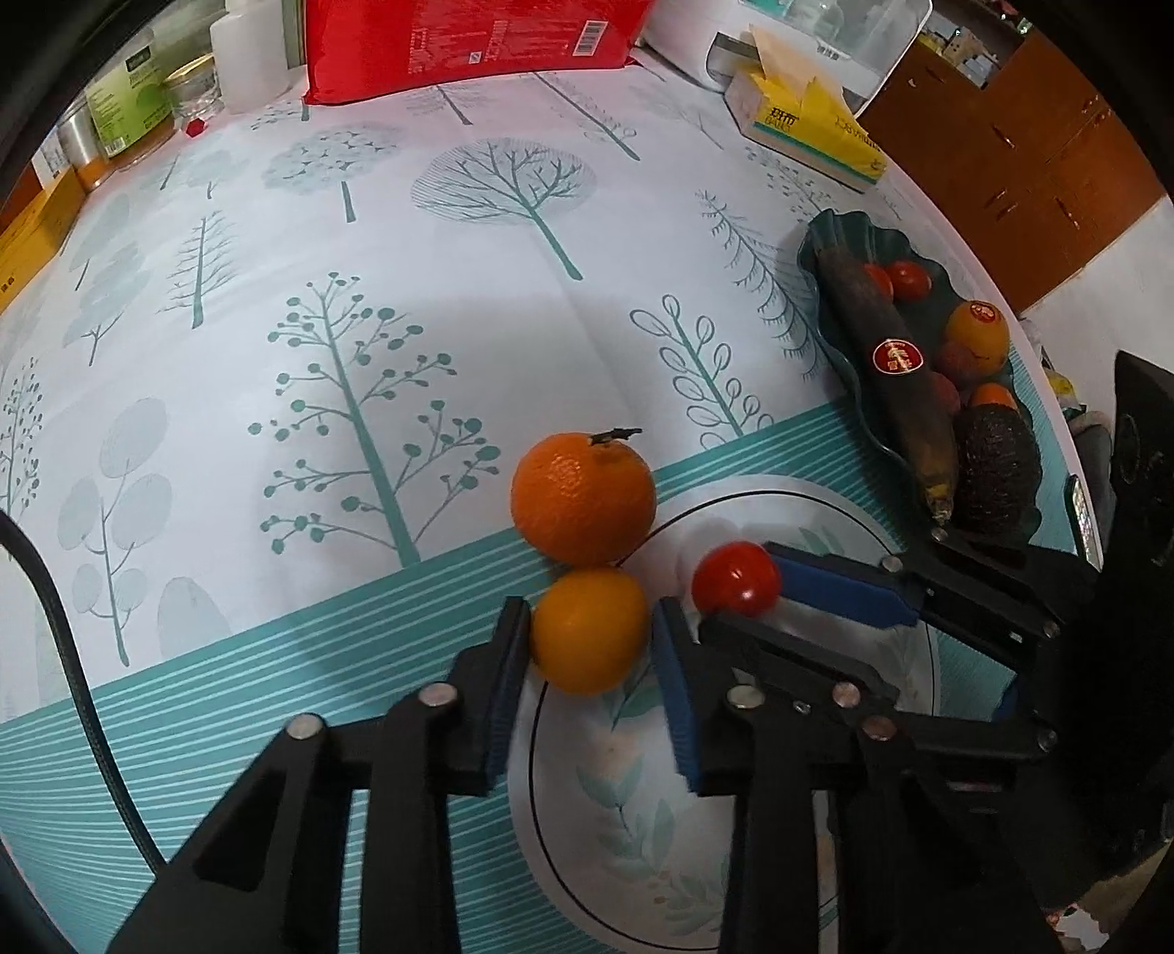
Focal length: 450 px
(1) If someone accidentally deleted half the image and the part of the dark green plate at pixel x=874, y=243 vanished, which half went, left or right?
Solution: right
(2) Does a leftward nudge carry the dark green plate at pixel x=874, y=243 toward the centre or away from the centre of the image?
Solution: toward the centre
